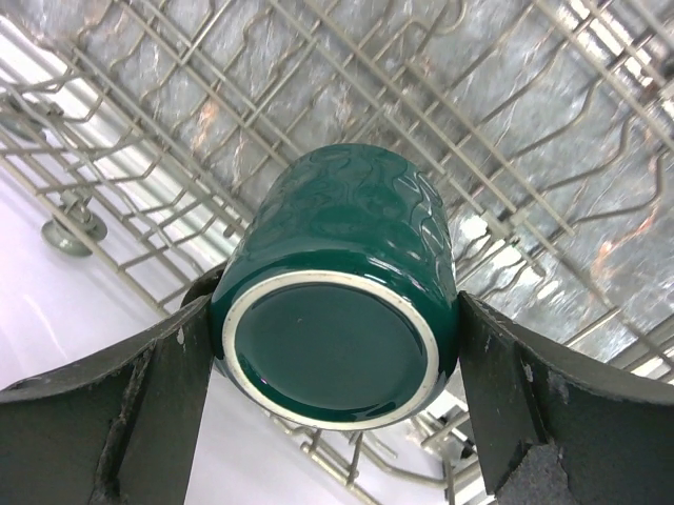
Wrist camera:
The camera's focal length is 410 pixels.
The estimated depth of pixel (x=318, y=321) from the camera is 5 inches.
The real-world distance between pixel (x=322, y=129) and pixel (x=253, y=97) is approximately 2 inches.
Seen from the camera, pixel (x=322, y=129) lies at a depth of 11 inches.
